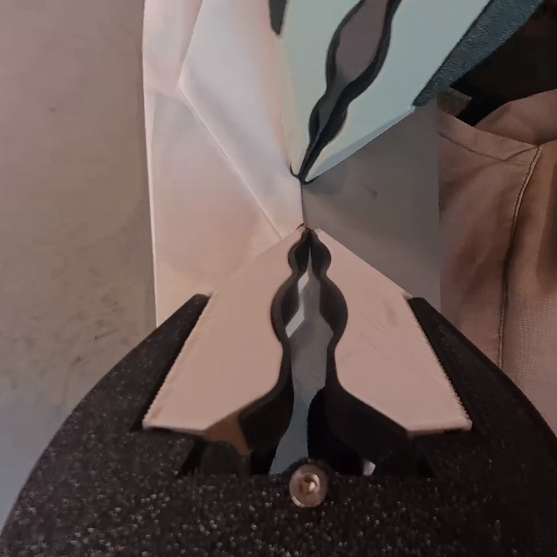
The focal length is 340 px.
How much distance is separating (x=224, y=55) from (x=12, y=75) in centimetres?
8.9

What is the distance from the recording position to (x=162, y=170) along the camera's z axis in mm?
158

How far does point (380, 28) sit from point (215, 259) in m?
0.185

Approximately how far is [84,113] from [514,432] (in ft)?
0.602

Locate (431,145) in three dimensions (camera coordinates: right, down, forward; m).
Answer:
(0.100, -0.087, 0.209)

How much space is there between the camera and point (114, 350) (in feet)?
0.473

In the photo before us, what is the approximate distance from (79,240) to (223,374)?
103 mm

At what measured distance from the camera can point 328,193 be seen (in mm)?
182

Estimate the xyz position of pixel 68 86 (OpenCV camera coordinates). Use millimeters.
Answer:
(-86, -81, 152)

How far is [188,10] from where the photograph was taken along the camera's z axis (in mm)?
172

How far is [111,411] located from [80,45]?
0.160 meters

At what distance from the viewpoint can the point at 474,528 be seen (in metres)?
0.046

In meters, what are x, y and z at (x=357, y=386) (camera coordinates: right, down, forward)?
(0.017, 0.023, 0.071)

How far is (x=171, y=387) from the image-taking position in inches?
2.95

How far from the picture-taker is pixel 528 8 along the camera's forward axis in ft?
0.313

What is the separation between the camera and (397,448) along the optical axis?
62mm

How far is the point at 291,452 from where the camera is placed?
0.158 meters

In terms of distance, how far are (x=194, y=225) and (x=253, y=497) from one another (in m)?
0.126
